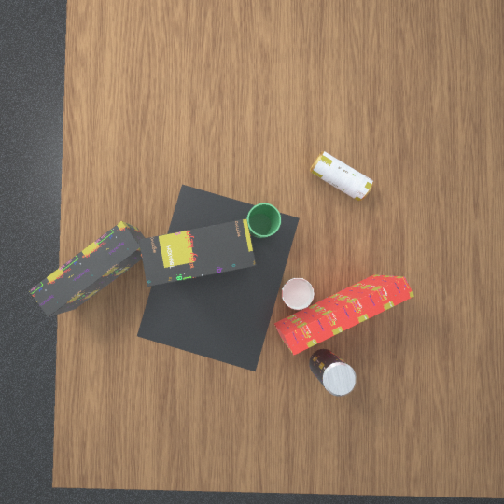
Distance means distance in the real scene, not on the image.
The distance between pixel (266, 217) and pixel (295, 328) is 10.4 in.
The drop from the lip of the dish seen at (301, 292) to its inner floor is 0.7 in.
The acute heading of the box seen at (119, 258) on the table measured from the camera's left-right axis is 37 deg.
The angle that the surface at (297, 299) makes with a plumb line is 90 deg.
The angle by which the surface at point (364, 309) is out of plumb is 90 deg.
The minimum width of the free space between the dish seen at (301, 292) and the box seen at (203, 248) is 3.7 in.
